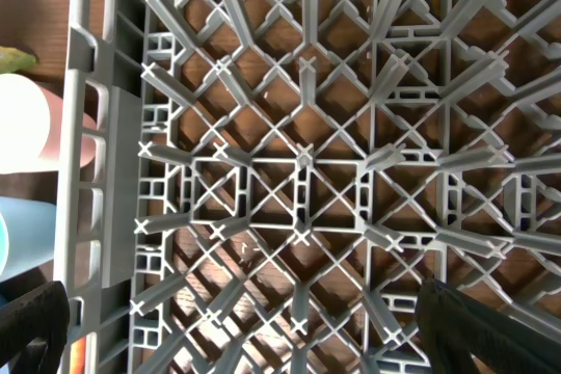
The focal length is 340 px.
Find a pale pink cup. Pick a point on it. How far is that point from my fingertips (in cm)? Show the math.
Where the fingertips would meet: pixel (244, 309), depth ≈ 9.5 cm
Pale pink cup: pixel (11, 119), depth ≈ 25.5 cm
Ahead = object depth − fingertip depth = 25.5 − 9.5 = 16.0 cm
Right of the fingertips ≈ -17.8 cm
Down from the fingertips ≈ -8.5 cm
Distance = √(ahead² + right² + down²) = √(16.0² + (-17.8)² + (-8.5)²) = 25.4 cm
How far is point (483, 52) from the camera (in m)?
0.250
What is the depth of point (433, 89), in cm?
26.2
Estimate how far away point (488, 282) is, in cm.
25.0
